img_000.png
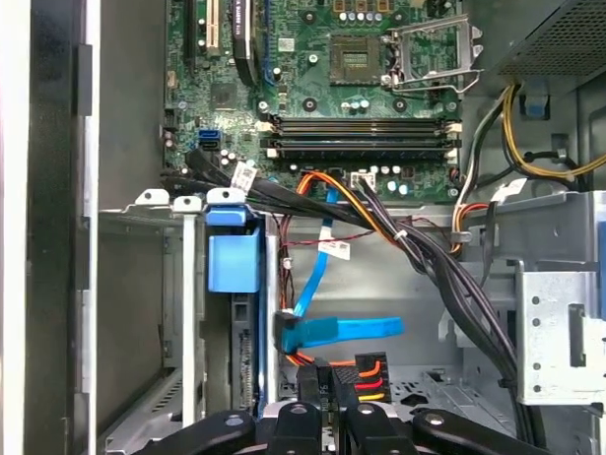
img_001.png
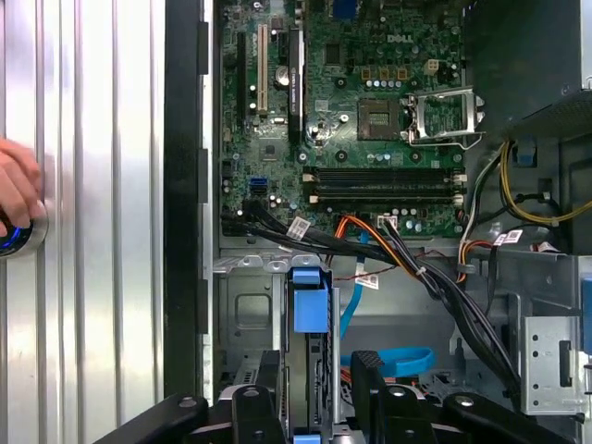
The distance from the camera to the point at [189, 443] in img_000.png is nine centimetres.
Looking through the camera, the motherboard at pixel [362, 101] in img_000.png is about thirty-two centimetres away.
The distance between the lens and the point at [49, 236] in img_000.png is sixteen centimetres.
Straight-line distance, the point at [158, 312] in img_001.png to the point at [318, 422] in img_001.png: twenty-two centimetres.
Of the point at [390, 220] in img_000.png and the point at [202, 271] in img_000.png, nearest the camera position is the point at [202, 271] in img_000.png.
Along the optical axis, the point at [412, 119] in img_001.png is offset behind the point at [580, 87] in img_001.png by thirteen centimetres.
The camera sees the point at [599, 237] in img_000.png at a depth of eighteen centimetres.
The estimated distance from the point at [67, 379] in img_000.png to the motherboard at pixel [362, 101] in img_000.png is twenty-seven centimetres.
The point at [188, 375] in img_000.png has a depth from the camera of eighteen centimetres.
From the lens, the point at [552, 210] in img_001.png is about thirty-eight centimetres away.
